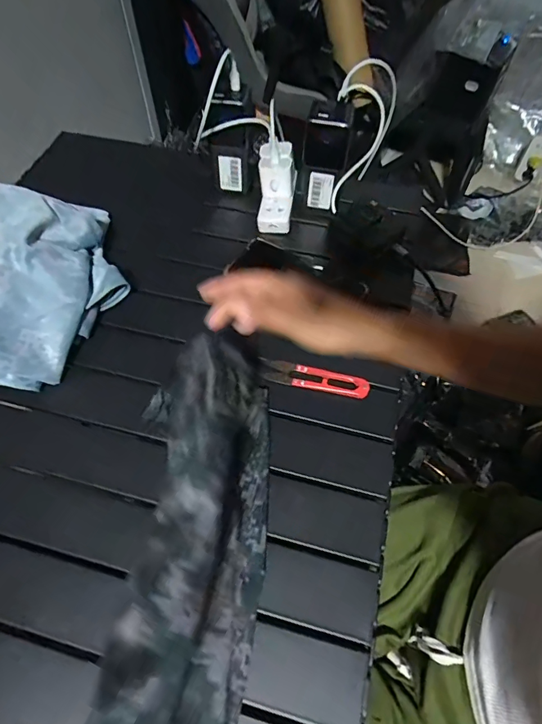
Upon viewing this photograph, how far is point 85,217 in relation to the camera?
496mm

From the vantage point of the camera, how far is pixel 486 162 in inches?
51.80

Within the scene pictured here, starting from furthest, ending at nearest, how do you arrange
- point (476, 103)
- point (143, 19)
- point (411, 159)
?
1. point (411, 159)
2. point (476, 103)
3. point (143, 19)

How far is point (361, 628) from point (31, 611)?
0.267 m

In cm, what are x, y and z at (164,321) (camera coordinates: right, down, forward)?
(-12.4, -4.7, 48.0)

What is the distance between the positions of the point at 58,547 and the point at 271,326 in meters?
0.268

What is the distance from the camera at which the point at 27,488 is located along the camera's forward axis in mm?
383

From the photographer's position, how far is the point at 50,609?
1.096 feet

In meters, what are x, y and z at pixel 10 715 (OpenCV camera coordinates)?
(-0.189, 0.257, 0.300)

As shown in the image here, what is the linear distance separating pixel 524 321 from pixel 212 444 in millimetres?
1020

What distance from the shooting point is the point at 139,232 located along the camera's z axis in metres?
0.562

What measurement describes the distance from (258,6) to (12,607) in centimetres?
132.6

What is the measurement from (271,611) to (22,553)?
220 millimetres

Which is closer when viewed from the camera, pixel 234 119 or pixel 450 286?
pixel 234 119

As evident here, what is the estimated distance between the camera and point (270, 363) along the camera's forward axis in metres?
0.454

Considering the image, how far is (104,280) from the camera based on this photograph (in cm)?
46.9

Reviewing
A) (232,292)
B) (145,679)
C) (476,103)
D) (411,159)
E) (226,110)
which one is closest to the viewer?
(145,679)

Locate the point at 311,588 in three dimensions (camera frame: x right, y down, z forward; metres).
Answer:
(0.034, 0.190, 0.346)

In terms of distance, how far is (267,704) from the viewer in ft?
1.004

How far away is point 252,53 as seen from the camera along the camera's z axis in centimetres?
97.8

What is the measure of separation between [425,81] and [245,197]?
76.9 centimetres

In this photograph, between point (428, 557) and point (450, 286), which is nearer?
point (428, 557)

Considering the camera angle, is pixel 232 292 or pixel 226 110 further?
pixel 226 110
